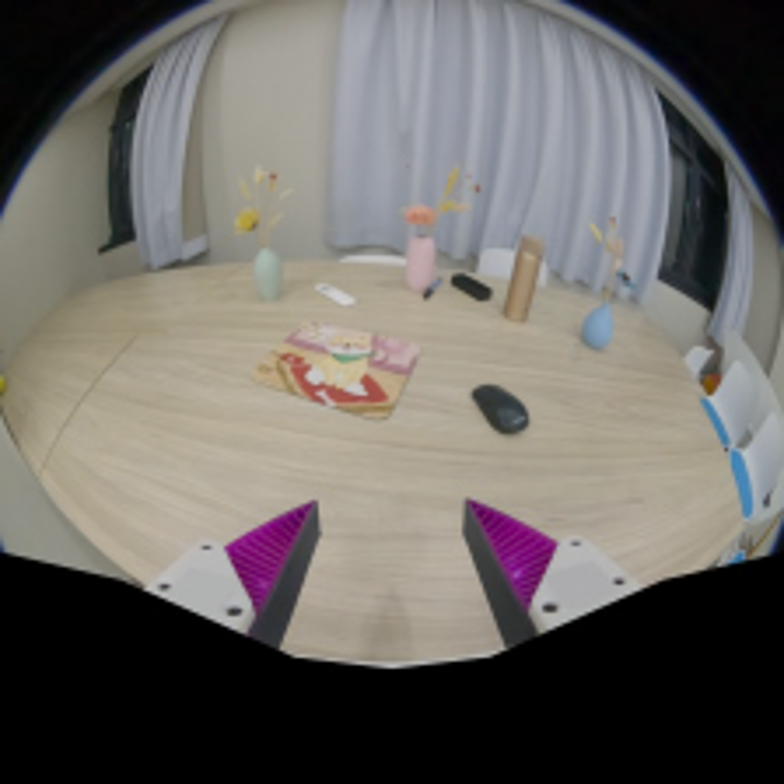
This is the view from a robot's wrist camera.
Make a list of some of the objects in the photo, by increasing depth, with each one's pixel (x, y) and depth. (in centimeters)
1. black computer mouse: [505, 411], 42.9 cm
2. colorful cartoon mouse pad: [330, 365], 52.1 cm
3. brown cylindrical bottle: [530, 253], 58.4 cm
4. blue vase: [596, 330], 60.5 cm
5. green vase: [267, 271], 63.3 cm
6. pink vase: [421, 253], 69.4 cm
7. white remote control: [330, 292], 72.7 cm
8. white chair: [495, 260], 121.4 cm

